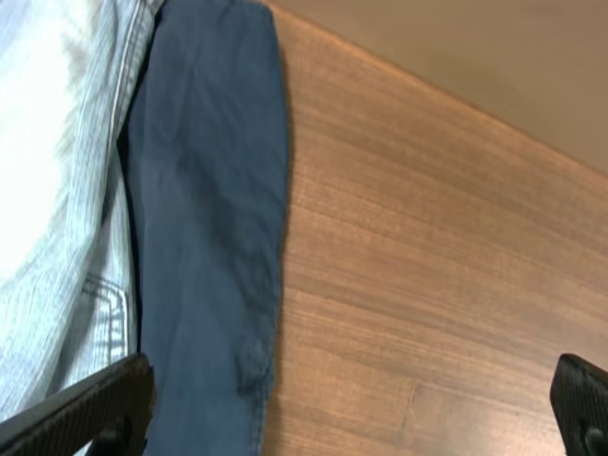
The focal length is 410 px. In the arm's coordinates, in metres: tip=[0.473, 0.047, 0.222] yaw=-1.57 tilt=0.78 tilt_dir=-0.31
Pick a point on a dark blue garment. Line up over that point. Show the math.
Dark blue garment: pixel (205, 147)
Where the gripper would land: (267, 355)
Gap right in the picture ≈ -0.054 m
Gap up in the picture ≈ 0.141 m
Picture right, in the arm's axes = (cos(yaw), sin(yaw)) = (cos(-1.57), sin(-1.57)) = (0.001, -1.000)
Picture up, in the arm's axes = (-sin(yaw), cos(yaw)) = (1.000, 0.001)
Move = gap right · picture right + gap up · picture up = -0.054 · (0.001, -1.000) + 0.141 · (1.000, 0.001) = (0.141, 0.054) m
Target = tip + move = (0.473, 0.047) + (0.141, 0.054) = (0.614, 0.101) m
Distance to move = √(0.141² + 0.054²) = 0.151 m
Lined up already (within 0.02 m)? 0.151 ≥ 0.02, so no
